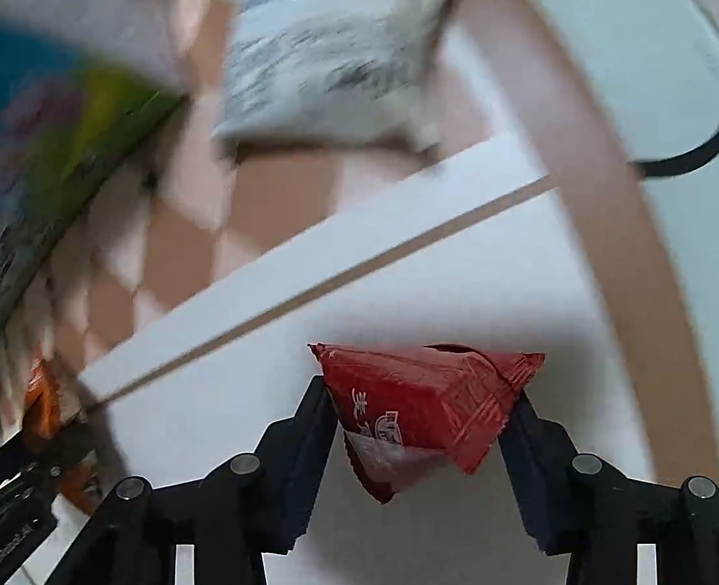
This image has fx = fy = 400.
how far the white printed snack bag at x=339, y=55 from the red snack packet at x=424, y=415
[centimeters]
11.3cm

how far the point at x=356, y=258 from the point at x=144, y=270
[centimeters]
11.1cm

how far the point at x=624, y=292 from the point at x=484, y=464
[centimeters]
8.3cm

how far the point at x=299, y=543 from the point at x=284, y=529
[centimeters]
12.9cm

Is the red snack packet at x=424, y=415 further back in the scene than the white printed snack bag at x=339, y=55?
No

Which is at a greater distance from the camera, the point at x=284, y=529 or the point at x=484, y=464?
The point at x=484, y=464

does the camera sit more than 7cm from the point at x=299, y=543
Yes

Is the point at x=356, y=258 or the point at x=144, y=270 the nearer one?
The point at x=356, y=258

